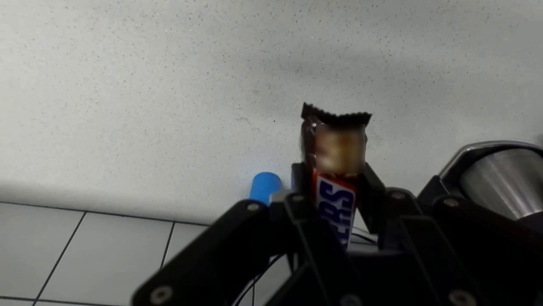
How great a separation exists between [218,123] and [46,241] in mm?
466

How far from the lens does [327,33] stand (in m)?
0.444

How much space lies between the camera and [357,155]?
0.146 meters

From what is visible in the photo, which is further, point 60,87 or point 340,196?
point 60,87

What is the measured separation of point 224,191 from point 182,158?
123 mm

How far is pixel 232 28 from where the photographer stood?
0.441m

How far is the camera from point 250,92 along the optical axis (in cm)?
51.1

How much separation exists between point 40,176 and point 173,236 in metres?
0.304

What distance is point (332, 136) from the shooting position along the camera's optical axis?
0.470 feet

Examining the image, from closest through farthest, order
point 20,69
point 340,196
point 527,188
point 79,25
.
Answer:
point 340,196 < point 79,25 < point 20,69 < point 527,188

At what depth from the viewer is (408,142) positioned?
580mm

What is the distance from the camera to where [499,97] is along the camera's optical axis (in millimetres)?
514

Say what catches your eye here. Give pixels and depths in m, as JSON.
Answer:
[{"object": "chocolate bar", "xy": [336, 199], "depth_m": 0.149}]

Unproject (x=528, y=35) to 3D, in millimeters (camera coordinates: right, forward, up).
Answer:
(366, 446, 163)

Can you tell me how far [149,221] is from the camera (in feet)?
2.432

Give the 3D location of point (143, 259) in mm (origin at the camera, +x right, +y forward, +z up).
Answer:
(-283, 671, -238)

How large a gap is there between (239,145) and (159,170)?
0.181m
